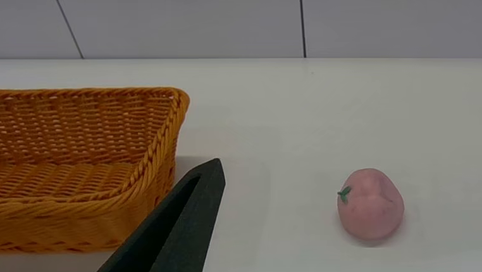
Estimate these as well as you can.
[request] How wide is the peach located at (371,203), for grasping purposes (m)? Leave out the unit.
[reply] 0.074
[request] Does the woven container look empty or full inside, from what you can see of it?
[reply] It looks empty.
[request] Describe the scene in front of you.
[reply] A pink, rounded fruit-like object with a small green stem sits on the right side of a plain white surface. A brown woven basket is on the left, partly out of view, with a dark gripper finger beside it. Behind the surface is a light grey background crossed by a couple of dark lines.
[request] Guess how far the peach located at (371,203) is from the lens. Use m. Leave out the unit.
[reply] 0.441
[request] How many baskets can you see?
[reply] There is one basket.
